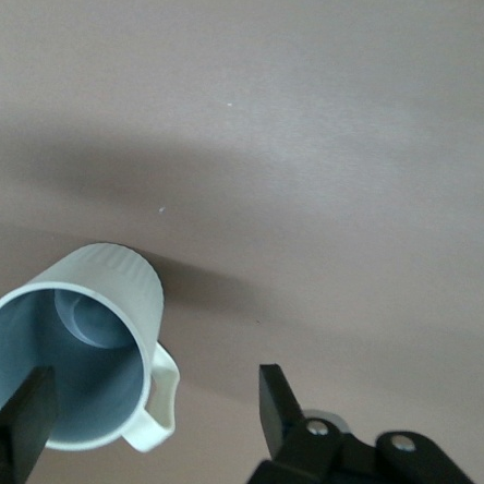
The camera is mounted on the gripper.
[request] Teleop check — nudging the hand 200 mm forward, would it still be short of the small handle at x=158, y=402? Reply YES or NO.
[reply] NO
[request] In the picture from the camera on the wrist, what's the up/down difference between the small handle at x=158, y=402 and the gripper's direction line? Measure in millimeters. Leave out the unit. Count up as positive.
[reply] -81
